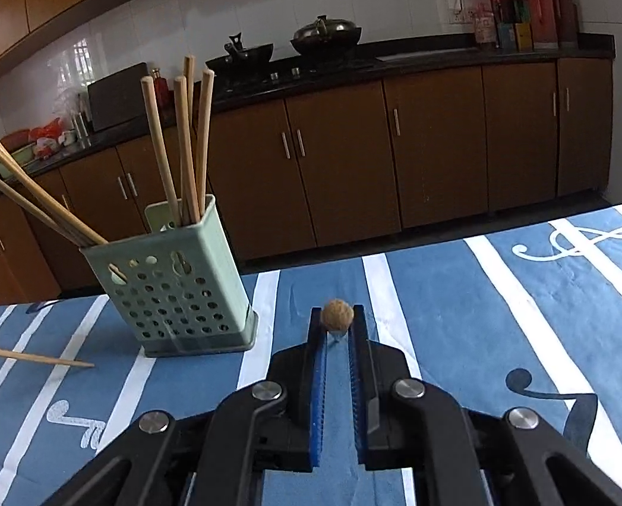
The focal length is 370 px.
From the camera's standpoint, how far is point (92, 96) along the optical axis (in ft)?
5.68

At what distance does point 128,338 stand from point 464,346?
0.37 metres

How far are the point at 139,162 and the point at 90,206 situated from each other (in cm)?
38.3

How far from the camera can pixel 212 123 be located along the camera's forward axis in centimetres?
135.5

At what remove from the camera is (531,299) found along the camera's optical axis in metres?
0.32

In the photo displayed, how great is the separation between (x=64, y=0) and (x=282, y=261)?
175.7 cm

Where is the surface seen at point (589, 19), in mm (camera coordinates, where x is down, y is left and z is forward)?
(-1147, -1372, 1148)

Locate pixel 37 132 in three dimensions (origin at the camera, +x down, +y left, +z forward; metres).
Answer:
(-0.709, 1.752, 1.748)

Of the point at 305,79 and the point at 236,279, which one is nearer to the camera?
the point at 236,279

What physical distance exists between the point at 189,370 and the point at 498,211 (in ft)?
5.45

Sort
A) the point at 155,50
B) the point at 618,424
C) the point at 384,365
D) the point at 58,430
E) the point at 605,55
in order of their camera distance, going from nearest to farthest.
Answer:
the point at 384,365, the point at 618,424, the point at 58,430, the point at 605,55, the point at 155,50

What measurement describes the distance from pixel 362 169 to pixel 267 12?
1.01 metres

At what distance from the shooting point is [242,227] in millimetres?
1595

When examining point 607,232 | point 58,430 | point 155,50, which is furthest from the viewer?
point 155,50

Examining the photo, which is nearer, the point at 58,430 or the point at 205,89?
the point at 205,89

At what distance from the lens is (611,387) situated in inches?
8.06

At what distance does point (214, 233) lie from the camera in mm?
307

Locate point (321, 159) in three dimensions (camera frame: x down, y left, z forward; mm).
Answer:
(-369, -40, 1427)

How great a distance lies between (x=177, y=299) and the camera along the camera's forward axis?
323mm

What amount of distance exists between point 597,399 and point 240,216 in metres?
1.49

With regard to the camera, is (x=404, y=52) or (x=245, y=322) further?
(x=404, y=52)

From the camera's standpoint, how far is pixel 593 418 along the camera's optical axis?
0.19 m

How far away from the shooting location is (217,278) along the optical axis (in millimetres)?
310
